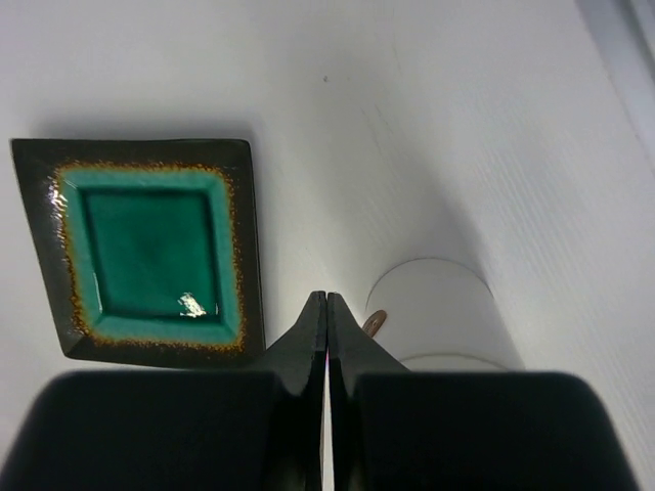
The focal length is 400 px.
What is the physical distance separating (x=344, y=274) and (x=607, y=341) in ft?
0.707

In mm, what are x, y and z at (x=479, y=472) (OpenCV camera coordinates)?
(11, 17, 30)

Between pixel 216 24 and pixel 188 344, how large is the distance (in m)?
0.266

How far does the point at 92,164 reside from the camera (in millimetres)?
321

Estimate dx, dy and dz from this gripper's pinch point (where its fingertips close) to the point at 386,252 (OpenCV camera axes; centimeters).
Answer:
(4.6, -1.8, 17.2)

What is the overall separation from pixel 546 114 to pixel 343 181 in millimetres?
149

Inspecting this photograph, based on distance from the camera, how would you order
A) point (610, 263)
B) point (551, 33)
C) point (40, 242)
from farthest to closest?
point (40, 242) > point (610, 263) > point (551, 33)

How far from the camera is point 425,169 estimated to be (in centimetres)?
29.7

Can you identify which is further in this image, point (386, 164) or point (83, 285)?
point (83, 285)

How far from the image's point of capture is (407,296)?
0.264 meters

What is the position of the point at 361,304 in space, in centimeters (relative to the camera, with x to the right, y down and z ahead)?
(2.5, 4.6, 34.0)

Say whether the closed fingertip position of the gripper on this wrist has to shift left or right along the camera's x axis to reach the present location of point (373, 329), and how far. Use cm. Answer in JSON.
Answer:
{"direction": "right", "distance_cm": 2.7}

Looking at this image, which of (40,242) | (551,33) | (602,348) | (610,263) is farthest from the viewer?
(40,242)

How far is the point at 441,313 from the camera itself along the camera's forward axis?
0.228 meters

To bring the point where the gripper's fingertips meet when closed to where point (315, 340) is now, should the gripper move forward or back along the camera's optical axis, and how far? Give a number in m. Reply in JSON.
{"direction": "back", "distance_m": 0.051}

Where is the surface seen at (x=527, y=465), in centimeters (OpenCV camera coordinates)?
(1.5, 1.6, 3.0)

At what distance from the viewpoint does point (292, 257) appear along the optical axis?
33.7 centimetres

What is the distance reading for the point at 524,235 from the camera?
0.300 metres

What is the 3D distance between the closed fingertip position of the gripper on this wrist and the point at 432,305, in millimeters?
111

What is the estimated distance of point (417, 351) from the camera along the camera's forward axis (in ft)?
0.639

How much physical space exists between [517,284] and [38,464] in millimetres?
329

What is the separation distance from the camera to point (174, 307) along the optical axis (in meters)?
0.362

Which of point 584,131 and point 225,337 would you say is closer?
point 584,131

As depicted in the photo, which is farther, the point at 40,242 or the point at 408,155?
the point at 40,242

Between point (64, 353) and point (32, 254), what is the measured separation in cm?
10.1

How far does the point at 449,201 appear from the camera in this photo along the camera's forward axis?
30.1 cm

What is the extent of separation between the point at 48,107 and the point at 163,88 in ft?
0.354
